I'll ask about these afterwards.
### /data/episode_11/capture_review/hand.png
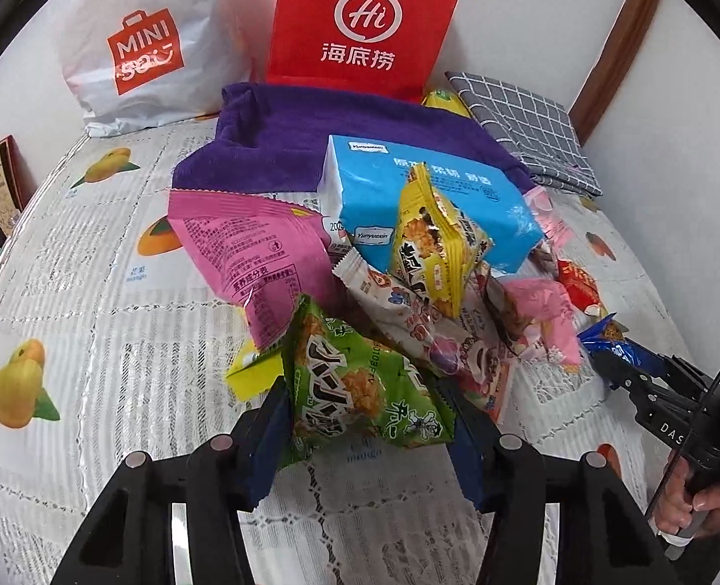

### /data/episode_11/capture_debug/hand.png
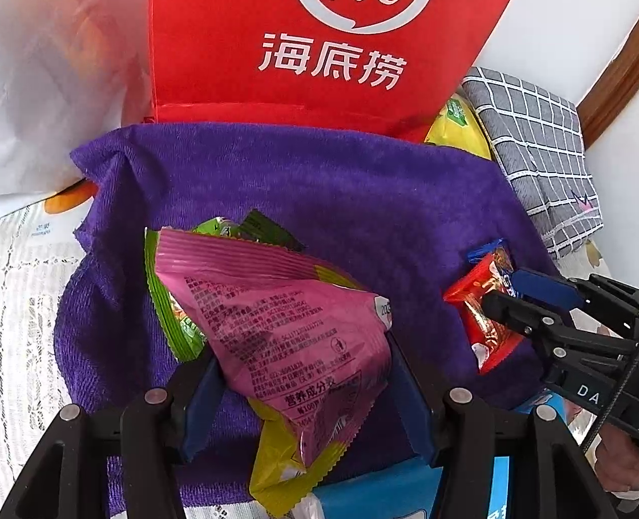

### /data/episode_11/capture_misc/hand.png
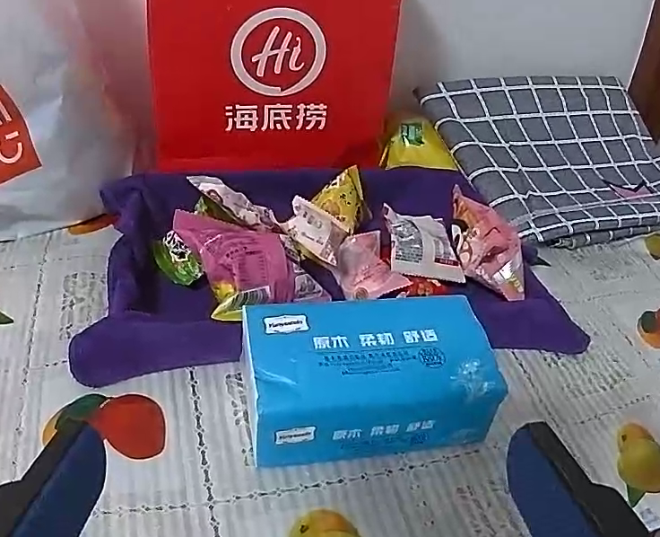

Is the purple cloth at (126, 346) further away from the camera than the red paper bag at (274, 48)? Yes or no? no
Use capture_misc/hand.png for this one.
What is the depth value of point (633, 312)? 18.8 in
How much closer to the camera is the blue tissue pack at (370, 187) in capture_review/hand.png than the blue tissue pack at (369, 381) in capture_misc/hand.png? 5.6 in
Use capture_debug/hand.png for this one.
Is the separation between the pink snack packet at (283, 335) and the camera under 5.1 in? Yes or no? yes
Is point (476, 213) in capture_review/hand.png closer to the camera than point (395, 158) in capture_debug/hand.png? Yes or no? yes
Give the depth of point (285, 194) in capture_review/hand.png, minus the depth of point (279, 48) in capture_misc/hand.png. -8.7 in
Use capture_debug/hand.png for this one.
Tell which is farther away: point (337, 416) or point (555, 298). point (555, 298)
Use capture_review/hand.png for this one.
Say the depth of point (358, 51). 12.2 in
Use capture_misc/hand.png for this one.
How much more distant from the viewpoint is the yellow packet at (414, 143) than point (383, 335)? 9.7 in
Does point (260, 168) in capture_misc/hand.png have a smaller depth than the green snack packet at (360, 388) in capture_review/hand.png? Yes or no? no
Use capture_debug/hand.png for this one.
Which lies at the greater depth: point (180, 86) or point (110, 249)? point (180, 86)
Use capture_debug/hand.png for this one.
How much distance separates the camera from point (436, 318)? 7.7 in
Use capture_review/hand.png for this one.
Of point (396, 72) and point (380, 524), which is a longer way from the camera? point (396, 72)
